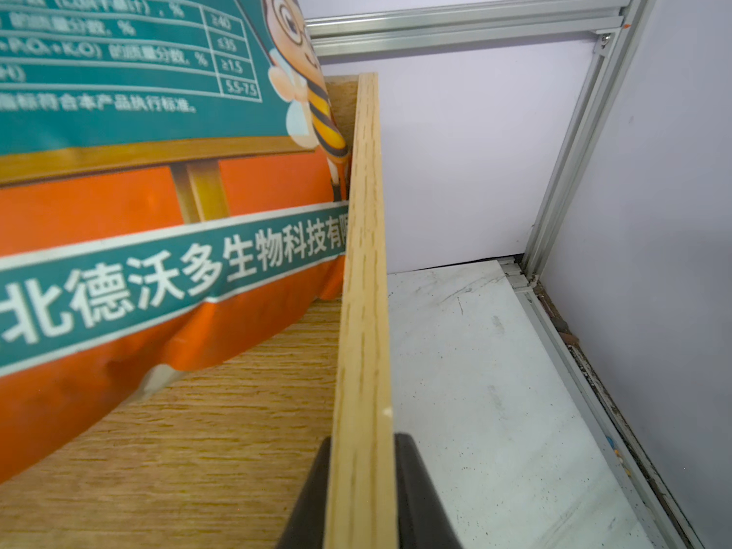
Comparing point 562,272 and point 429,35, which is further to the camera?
point 562,272

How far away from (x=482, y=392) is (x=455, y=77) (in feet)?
1.330

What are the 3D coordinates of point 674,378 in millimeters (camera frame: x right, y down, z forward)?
(365, 115, 390)

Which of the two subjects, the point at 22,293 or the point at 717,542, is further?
the point at 717,542

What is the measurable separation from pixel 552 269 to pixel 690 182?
0.903 ft

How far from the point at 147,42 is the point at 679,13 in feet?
1.620

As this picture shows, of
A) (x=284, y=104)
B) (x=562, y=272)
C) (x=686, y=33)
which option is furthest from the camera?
(x=562, y=272)

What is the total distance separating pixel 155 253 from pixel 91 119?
0.033 metres

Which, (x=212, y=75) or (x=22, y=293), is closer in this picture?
(x=22, y=293)

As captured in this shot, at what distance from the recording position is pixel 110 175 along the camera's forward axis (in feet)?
0.259

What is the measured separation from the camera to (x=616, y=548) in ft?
1.184

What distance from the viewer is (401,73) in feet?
1.325

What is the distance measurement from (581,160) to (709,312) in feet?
0.809

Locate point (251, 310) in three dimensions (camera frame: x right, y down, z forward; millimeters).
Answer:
(-40, 12, 114)

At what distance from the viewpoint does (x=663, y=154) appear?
36.6cm

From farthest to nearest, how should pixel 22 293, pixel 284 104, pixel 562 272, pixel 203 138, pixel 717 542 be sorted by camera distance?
pixel 562 272
pixel 717 542
pixel 284 104
pixel 203 138
pixel 22 293

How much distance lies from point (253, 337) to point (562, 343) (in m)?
0.557

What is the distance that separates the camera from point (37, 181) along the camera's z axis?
0.071m

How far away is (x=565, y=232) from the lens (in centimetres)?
55.1

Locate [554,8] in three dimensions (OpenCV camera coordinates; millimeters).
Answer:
(219, -288, 374)

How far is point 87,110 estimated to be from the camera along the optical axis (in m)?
0.077

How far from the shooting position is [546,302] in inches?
24.27

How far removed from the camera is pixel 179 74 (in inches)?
3.61
